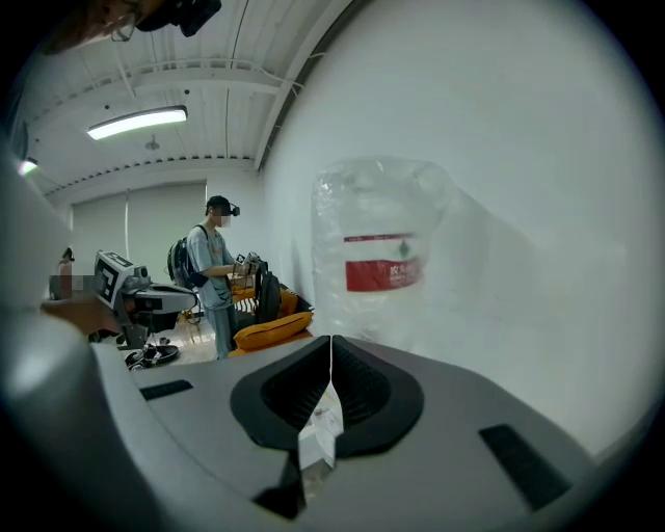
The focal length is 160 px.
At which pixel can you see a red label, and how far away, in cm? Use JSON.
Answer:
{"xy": [382, 273], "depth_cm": 25.6}

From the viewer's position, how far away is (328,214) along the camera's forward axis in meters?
0.28

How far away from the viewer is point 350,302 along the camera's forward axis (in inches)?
11.04

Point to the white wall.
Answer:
(520,147)

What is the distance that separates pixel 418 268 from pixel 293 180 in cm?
134.2

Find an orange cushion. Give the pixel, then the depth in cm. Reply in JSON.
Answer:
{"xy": [271, 330], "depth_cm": 86.4}

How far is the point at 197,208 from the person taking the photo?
2.10 m

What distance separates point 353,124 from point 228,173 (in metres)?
2.73

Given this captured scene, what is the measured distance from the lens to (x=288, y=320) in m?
0.97

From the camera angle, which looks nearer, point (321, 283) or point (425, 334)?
point (321, 283)

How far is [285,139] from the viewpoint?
1.40m

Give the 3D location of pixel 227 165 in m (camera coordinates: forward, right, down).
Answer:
(2.149, -1.863, -1.690)

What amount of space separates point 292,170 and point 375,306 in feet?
4.68

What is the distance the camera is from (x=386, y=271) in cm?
25.6

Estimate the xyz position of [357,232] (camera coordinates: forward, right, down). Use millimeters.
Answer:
(256, 39, -51)

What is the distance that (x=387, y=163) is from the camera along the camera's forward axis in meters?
0.24

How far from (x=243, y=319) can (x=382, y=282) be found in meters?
1.74

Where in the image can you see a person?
(213, 271)

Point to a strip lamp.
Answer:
(138,124)

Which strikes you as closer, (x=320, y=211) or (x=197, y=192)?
(x=320, y=211)

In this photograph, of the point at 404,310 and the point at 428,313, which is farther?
the point at 428,313

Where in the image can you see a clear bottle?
[382,238]

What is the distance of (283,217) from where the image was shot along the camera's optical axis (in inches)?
64.17
